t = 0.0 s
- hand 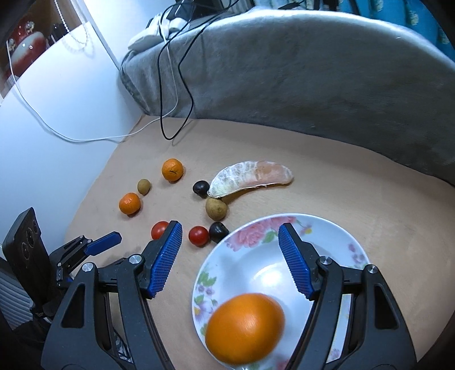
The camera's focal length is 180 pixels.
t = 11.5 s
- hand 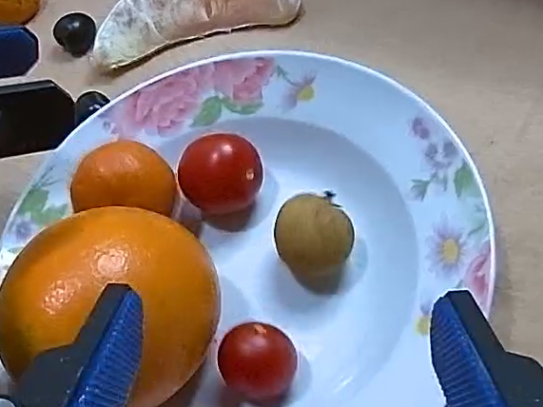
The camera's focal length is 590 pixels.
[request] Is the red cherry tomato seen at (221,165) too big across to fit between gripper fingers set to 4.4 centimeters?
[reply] No
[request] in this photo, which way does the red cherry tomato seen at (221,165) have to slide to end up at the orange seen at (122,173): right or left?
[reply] Left
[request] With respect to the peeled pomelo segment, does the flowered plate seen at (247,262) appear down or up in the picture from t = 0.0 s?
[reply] Down
